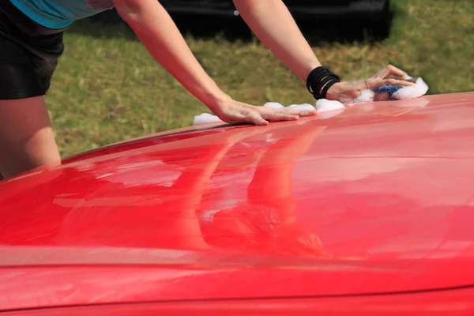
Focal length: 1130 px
Give me the depth of the black bracelet at (x=321, y=81).
A. 1.9 m B. 3.0 m
-> A
